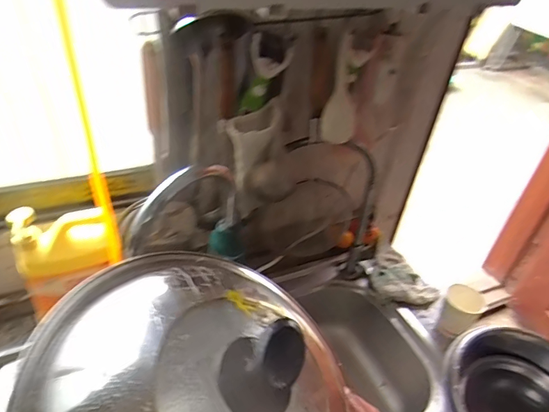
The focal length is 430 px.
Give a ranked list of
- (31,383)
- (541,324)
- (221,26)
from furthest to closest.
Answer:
(541,324), (221,26), (31,383)

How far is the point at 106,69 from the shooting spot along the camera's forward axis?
0.67 metres

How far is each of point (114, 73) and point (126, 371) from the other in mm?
503

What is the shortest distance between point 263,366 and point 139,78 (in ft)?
1.70

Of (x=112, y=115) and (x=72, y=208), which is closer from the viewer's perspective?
(x=112, y=115)

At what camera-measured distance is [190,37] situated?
64.1 cm

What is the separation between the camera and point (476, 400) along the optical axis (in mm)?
684

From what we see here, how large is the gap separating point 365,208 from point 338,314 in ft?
0.76

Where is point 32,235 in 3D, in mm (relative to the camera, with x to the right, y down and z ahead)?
(-372, 45, 665)

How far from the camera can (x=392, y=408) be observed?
0.87 meters

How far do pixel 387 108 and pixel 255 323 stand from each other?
0.64 metres

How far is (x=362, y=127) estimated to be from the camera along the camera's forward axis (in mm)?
828

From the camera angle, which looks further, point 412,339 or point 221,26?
point 412,339

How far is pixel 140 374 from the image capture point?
316 millimetres

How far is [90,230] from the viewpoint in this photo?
0.70 metres

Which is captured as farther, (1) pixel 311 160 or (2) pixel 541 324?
(2) pixel 541 324

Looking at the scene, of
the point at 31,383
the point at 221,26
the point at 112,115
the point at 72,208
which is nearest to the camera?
the point at 31,383

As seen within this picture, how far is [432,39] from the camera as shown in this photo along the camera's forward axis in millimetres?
870

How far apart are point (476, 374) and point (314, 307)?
0.33 meters

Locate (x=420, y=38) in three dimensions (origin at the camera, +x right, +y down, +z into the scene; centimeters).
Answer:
(29.4, -33.6, 87.1)

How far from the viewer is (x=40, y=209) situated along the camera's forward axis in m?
0.77

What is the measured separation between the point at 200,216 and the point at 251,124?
23.5 centimetres

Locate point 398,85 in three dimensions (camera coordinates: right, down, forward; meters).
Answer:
(0.251, -0.243, 0.878)
